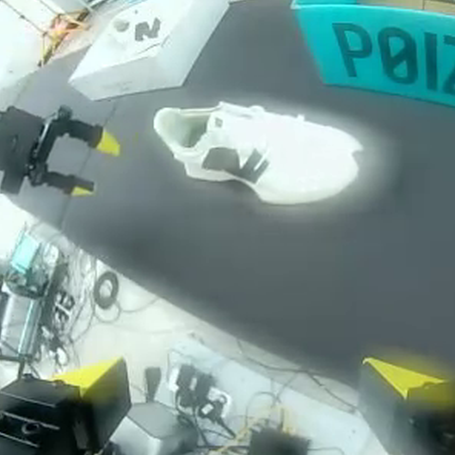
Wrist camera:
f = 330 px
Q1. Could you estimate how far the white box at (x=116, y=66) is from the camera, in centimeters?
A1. 59.9 cm

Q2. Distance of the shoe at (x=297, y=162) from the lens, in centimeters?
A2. 36.2 cm

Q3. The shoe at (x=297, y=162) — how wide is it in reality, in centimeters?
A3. 9.8 cm

